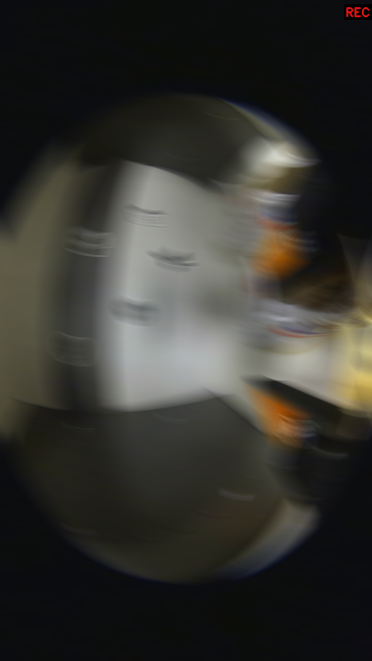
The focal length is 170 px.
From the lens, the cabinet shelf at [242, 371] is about 249 mm away.
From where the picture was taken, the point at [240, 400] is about 250 mm away.
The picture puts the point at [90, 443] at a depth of 123 mm.
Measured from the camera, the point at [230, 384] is 281 mm away.
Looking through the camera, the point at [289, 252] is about 78 mm away.
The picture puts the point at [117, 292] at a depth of 204 mm.
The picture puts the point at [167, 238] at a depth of 240 mm.
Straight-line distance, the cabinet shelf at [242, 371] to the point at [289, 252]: 209 mm.
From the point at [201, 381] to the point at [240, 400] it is 89 mm.
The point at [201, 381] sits 296 mm from the camera.
